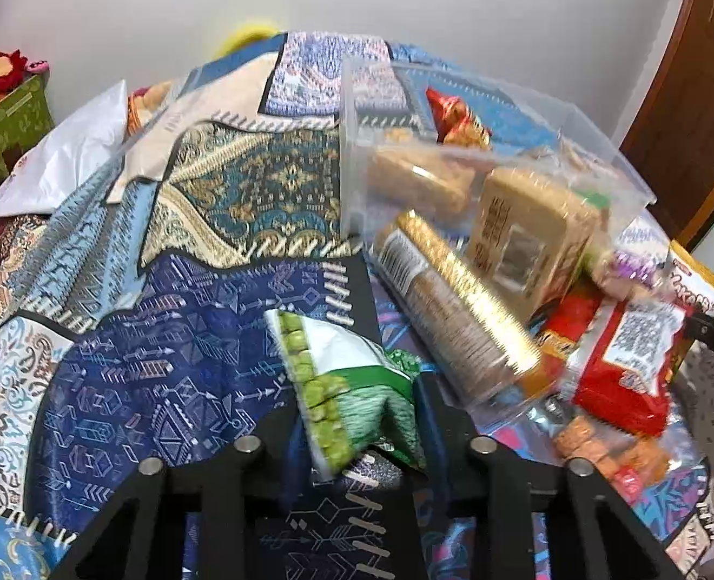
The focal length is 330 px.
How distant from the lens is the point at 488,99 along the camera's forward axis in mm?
280

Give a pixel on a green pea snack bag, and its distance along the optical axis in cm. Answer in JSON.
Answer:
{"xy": [345, 386], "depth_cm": 9.7}

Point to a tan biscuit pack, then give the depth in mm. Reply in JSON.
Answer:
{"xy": [529, 240], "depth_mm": 144}

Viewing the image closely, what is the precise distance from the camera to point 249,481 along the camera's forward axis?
0.212 feet

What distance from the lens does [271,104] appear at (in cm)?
31.7

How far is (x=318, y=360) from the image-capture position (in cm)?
10.0

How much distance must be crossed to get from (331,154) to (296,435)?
0.249m

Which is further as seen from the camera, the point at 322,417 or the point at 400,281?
the point at 400,281

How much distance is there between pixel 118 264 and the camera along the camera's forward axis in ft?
0.667

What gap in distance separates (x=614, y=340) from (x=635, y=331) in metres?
0.014

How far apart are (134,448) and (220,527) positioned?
4.45 inches

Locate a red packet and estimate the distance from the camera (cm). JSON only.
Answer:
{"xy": [626, 370], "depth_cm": 10.4}

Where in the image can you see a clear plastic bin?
(605, 164)

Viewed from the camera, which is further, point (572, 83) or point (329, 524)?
point (572, 83)

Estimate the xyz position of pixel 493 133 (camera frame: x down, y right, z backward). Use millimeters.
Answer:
(-176, 151, -320)

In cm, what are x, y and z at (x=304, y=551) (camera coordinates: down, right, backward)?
(9.8, -2.1, -9.6)

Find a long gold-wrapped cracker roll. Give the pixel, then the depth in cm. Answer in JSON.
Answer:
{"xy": [453, 321], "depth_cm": 13.6}

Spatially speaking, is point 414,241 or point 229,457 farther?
point 414,241

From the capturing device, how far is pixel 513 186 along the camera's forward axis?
5.62 inches

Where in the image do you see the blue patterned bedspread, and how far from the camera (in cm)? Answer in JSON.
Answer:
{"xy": [150, 391], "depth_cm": 13.1}

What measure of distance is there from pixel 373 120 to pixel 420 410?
30.0 centimetres

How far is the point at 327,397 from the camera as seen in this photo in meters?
0.095

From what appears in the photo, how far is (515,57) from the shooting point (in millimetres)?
1128
